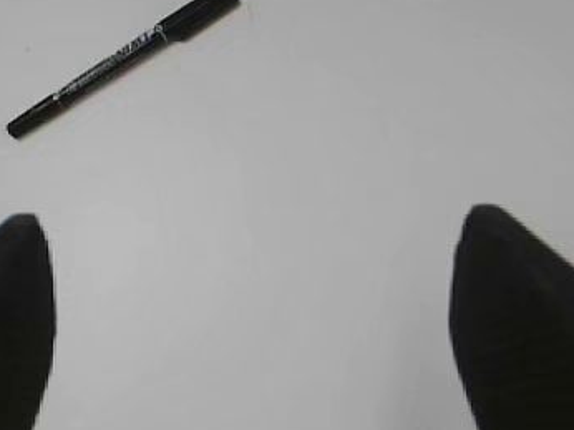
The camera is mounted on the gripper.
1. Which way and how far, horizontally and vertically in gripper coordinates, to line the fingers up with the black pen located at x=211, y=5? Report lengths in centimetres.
1.7 left; 5.5 down
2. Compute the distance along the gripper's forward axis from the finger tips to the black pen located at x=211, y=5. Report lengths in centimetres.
30.6
